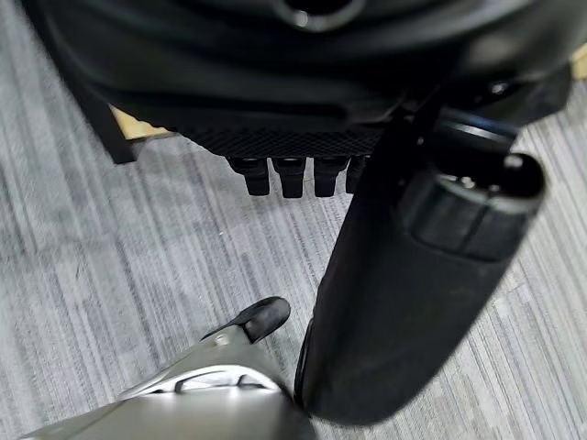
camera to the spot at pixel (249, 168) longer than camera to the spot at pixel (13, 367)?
no
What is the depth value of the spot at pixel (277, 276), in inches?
24.3 inches
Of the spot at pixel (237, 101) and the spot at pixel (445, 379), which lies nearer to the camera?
the spot at pixel (237, 101)
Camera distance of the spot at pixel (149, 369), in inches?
21.2 inches
